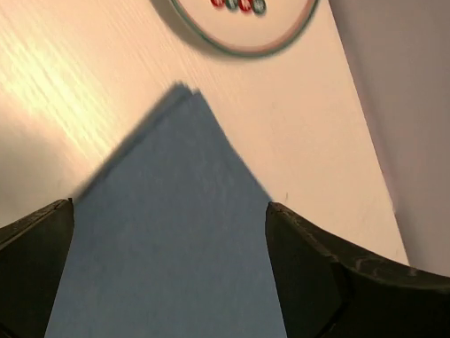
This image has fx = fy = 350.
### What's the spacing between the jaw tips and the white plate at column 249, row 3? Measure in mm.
~261 mm.

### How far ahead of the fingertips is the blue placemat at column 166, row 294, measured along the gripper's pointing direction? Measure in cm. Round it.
~4 cm.

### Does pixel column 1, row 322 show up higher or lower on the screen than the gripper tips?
Lower.

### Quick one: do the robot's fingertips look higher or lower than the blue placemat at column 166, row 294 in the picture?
Higher.

